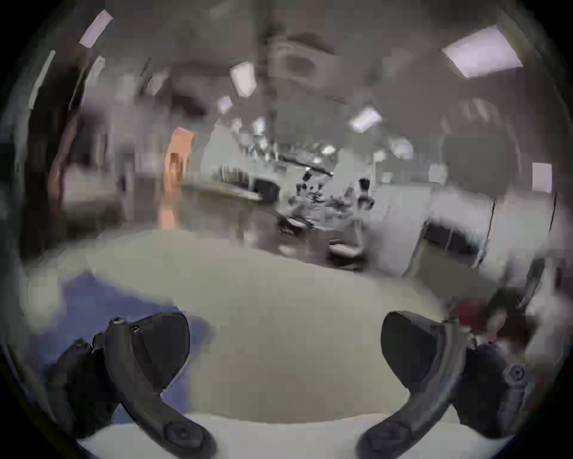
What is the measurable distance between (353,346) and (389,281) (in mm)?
653

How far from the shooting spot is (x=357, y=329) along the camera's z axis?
0.481 meters

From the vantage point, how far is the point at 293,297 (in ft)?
2.272

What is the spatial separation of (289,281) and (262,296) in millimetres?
195

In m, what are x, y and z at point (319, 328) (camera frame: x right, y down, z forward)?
(0.106, 0.323, 0.490)

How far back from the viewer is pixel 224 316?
50.4cm

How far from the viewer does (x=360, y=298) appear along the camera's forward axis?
0.698 m

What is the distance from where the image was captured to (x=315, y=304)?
0.643m

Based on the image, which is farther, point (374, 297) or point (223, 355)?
point (374, 297)

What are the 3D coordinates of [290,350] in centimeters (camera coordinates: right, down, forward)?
(1.0, 33.0, 38.9)

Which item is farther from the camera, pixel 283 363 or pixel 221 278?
pixel 221 278

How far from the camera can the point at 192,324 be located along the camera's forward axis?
0.429 metres

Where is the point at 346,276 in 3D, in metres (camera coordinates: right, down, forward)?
(0.361, 0.282, 0.956)

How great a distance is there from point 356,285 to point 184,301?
0.820m

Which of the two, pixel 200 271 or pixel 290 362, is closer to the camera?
pixel 290 362

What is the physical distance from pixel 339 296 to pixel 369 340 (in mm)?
303

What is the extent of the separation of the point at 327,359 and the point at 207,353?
31.4cm

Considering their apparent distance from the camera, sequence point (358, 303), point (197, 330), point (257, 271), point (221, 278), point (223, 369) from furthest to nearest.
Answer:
point (257, 271) > point (221, 278) > point (358, 303) > point (197, 330) > point (223, 369)

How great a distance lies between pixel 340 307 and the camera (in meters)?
0.629

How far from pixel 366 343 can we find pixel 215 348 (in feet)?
1.433

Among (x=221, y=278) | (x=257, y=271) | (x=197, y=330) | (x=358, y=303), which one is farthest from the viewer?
(x=257, y=271)

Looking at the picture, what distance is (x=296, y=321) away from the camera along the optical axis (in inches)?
20.84

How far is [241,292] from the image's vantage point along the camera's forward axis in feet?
2.252
